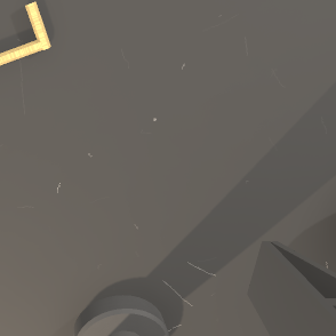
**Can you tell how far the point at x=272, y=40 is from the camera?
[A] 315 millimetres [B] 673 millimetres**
[A] 315 millimetres

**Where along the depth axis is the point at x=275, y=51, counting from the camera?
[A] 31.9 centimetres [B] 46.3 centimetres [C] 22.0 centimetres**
[A] 31.9 centimetres

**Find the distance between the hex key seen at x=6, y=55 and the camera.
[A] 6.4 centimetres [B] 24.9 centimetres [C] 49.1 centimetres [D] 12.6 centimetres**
[B] 24.9 centimetres

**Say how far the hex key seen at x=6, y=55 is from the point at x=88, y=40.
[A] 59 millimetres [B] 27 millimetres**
[A] 59 millimetres

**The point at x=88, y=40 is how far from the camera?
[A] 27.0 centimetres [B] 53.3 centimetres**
[A] 27.0 centimetres

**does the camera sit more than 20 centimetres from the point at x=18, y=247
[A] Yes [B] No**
[A] Yes

